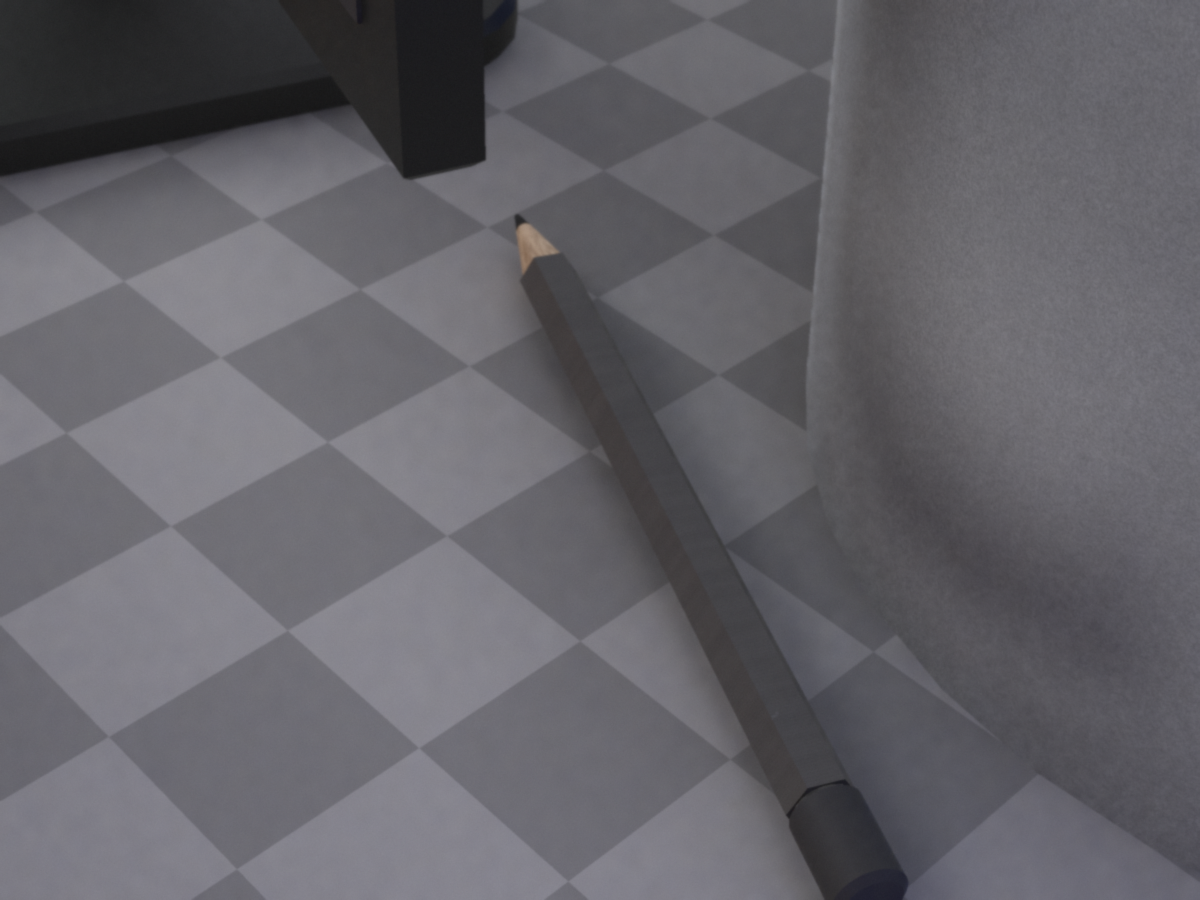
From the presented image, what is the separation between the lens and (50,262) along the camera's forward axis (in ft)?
1.045

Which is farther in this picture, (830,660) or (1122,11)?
(830,660)

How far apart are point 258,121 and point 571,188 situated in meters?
0.061

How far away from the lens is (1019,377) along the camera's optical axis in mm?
212

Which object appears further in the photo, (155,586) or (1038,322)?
(155,586)

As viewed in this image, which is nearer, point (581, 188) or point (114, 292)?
point (114, 292)

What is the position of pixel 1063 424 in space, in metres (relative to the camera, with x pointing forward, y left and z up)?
(0.209, -0.051, 0.003)

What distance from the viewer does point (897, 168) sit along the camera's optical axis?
224 mm

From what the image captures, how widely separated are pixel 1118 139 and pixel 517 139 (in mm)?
181

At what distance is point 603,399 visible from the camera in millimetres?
281

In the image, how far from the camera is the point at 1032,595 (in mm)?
225

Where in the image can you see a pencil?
[713, 593]

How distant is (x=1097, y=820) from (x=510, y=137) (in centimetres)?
17.5

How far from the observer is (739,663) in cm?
24.1

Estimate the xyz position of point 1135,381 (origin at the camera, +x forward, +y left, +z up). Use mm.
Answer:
(197, -55, 7)

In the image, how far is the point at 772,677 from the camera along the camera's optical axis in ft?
0.781

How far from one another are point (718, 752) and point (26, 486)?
4.30 inches

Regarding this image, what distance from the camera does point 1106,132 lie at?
186 millimetres
